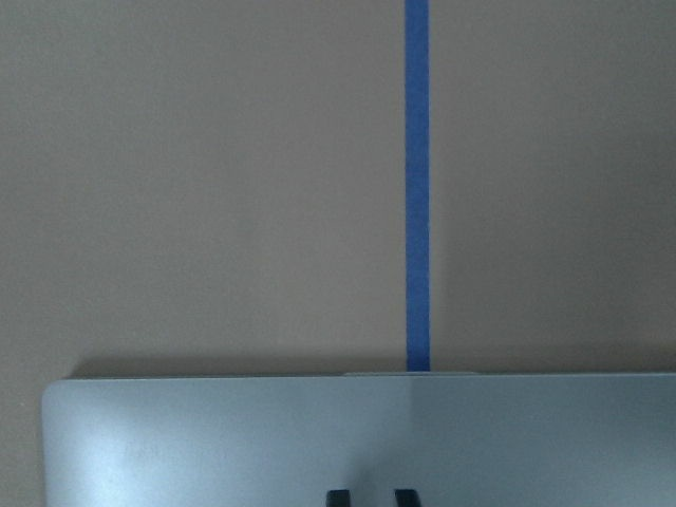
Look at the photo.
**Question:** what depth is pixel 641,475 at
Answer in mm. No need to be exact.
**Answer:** I'd estimate 194mm.

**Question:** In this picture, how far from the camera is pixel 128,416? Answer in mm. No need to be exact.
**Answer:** 202mm, roughly.

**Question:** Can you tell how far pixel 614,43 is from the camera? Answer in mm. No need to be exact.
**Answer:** Somewhere near 198mm.

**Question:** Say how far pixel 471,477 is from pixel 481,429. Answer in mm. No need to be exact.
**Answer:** 20mm or so.

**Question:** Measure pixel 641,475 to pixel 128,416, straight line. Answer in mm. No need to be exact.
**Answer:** It's about 208mm.

